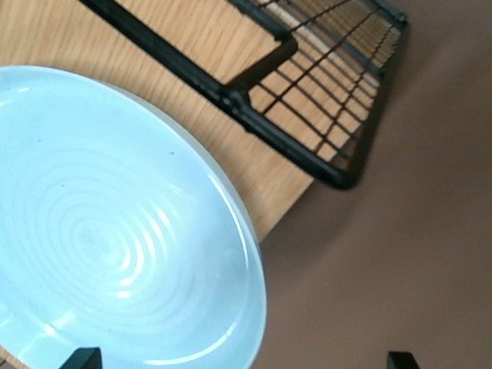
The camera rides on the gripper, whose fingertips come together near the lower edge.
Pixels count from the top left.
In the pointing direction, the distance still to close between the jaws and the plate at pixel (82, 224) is seventy-three millimetres.
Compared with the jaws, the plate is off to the left.
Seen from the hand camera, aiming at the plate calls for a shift up.
